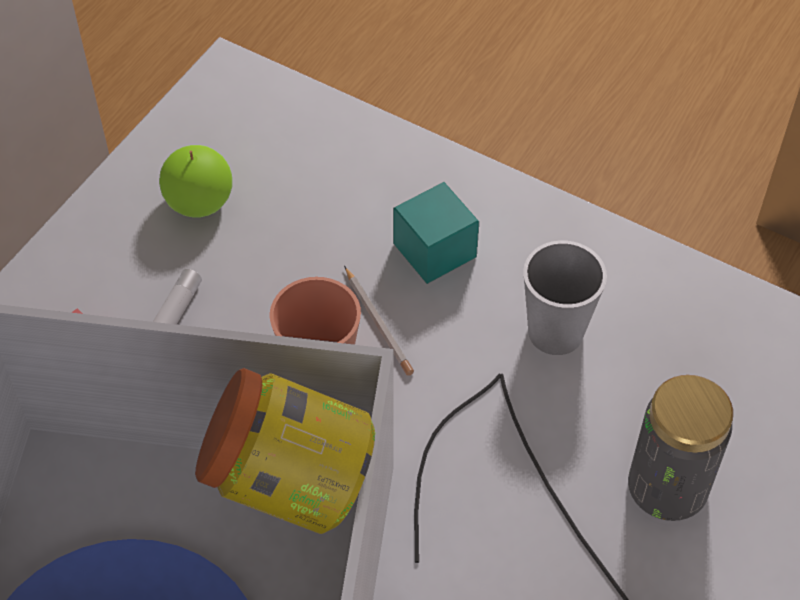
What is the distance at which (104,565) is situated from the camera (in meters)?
1.10

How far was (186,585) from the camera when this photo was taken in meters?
1.09

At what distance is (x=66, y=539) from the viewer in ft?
3.71

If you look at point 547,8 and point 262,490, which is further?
point 547,8

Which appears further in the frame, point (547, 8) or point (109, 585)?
point (547, 8)

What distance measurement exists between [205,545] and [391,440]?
0.16m

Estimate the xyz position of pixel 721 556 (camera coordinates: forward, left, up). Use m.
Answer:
(1.126, -0.245, -0.195)

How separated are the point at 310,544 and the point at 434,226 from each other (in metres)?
0.29

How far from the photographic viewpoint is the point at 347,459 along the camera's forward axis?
948mm

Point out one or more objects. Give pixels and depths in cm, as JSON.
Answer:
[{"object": "cup", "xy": [561, 284], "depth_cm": 122.9}, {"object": "jar", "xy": [286, 450], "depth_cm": 93.7}]

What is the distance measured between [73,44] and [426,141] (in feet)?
1.51

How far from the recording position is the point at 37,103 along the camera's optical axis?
5.199 ft

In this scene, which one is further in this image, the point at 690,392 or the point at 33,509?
the point at 33,509

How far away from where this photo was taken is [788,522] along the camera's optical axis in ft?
3.75

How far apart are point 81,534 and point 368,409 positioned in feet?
0.81

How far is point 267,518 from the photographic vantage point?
1.14 m

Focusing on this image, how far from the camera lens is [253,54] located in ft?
4.69

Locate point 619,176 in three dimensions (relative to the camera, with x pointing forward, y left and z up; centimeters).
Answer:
(215.2, -32.0, 18.0)
